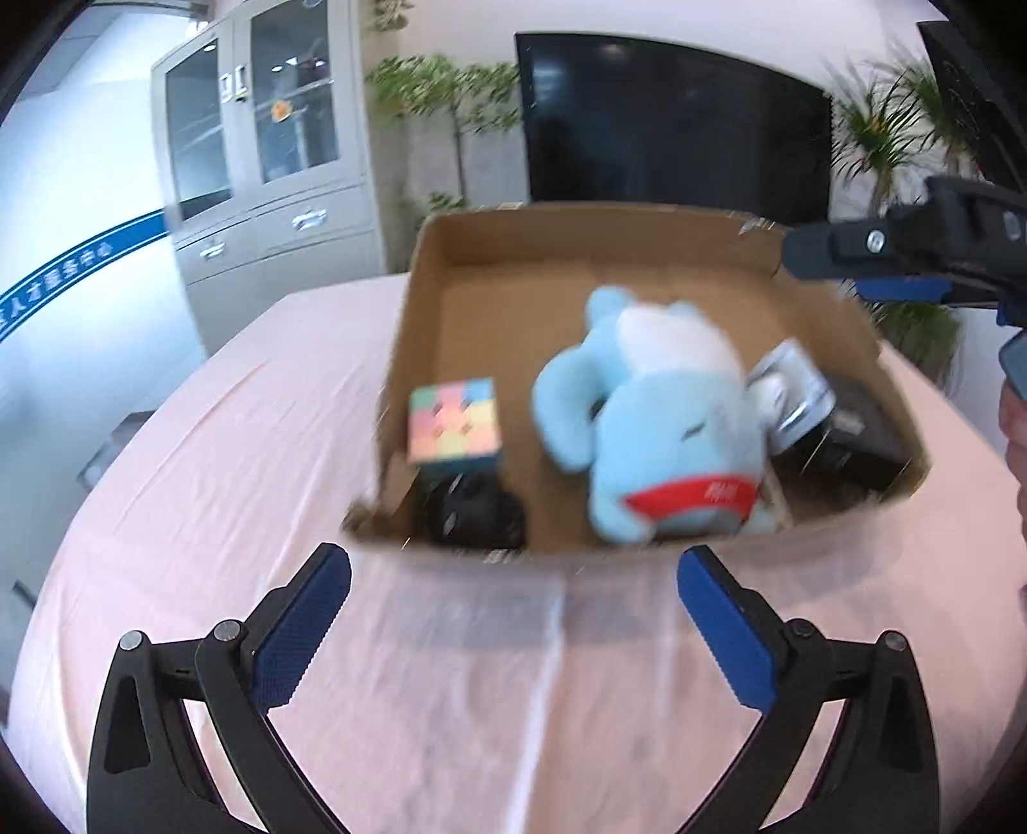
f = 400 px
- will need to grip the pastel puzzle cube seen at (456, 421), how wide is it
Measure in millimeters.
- About 55 mm, judging by the image.
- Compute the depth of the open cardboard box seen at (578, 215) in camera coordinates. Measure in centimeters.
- Estimated at 36.2 cm.
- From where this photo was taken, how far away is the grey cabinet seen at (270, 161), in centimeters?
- Approximately 92.1 cm.
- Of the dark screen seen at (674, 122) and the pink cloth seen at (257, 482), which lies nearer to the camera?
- The pink cloth.
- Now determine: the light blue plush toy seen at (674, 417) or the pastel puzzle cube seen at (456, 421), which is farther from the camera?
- The pastel puzzle cube is the more distant one.
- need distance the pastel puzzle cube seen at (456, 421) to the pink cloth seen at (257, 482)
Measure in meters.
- 0.234 m or so.
